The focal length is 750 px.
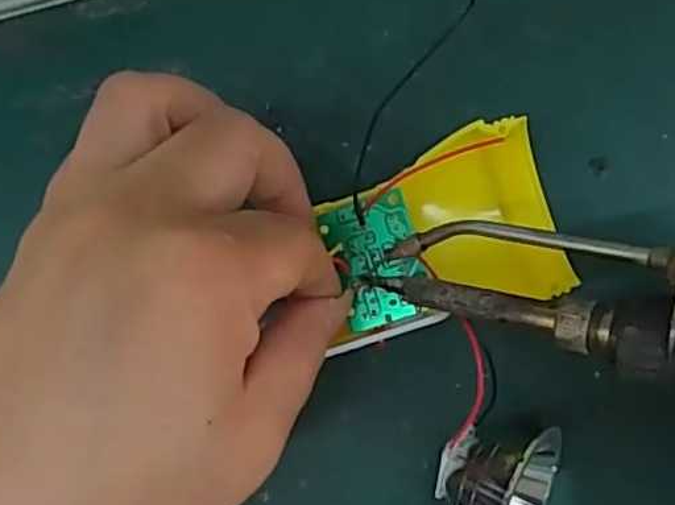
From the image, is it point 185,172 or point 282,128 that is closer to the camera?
point 185,172

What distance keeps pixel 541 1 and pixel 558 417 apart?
0.127 m

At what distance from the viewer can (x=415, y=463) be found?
23.3 centimetres

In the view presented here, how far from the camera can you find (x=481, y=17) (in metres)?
0.229

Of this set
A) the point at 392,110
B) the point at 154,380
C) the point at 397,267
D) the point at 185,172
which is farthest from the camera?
the point at 392,110

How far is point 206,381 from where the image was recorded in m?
0.136

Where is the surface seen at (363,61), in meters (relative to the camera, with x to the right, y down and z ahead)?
(0.008, -0.060, 0.236)

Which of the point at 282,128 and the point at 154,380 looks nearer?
the point at 154,380

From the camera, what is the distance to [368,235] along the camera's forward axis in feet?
0.684

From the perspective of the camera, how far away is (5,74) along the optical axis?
0.248 meters

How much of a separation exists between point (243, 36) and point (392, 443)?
13.7 cm

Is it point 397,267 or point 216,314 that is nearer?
point 216,314

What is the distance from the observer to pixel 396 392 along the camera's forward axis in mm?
235

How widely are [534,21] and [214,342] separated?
151mm

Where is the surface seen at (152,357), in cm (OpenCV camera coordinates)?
(-3.3, 1.9, 13.4)

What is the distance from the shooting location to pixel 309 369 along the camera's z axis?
17.7 cm

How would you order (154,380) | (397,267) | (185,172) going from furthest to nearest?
(397,267)
(185,172)
(154,380)

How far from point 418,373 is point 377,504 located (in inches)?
1.68

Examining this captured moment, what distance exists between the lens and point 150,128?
170mm

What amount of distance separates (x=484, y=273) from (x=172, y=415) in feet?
0.370

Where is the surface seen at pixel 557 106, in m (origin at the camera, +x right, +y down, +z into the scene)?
(0.068, -0.045, 0.229)

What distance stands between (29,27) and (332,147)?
10.6cm

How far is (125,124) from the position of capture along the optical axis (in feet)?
0.550
